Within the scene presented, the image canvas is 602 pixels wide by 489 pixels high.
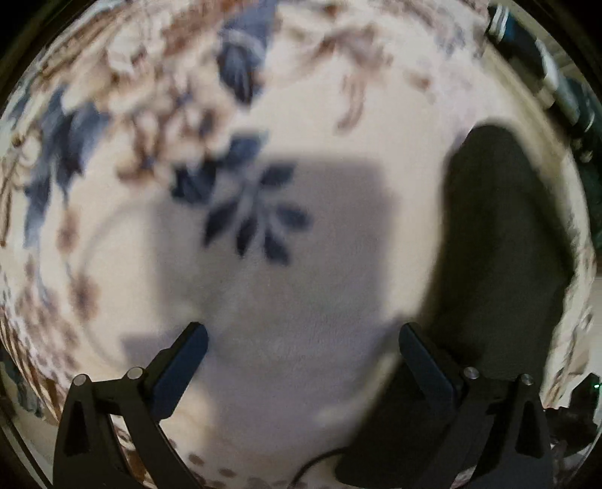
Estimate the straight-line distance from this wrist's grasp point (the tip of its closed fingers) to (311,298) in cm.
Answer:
3.7

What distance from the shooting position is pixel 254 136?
93 mm

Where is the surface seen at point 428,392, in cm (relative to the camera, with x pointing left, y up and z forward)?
(-5.0, -5.5, 7.0)

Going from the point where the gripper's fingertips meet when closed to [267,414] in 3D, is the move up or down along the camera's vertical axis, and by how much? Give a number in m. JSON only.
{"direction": "down", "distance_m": 0.046}

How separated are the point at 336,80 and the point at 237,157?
2.78 inches

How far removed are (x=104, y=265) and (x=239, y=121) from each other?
0.097 metres

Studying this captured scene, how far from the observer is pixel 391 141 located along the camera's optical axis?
0.343ft

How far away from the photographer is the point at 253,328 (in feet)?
0.308

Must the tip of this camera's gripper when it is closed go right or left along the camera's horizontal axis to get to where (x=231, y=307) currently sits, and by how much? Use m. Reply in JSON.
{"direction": "left", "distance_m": 0.030}

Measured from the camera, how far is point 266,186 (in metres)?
0.095

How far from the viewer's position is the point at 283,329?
9.6cm

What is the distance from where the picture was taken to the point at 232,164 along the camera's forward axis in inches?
3.64

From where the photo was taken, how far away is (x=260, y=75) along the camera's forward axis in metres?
0.091

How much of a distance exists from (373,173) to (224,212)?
0.234 feet

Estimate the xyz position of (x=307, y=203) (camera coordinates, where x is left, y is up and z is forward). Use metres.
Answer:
(-0.002, 0.022, 0.097)

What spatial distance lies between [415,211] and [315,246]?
5.7 centimetres

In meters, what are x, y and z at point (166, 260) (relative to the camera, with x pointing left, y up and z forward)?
(0.059, -0.002, 0.088)

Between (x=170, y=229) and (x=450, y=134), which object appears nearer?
(x=170, y=229)

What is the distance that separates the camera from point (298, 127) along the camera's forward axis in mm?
96

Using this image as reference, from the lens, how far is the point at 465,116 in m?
0.119

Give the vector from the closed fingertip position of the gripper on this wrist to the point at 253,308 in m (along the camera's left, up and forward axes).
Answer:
(0.020, 0.012, -0.037)

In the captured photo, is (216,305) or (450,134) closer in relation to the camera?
(216,305)

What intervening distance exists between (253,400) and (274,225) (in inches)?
3.30

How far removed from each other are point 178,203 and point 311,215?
59 millimetres
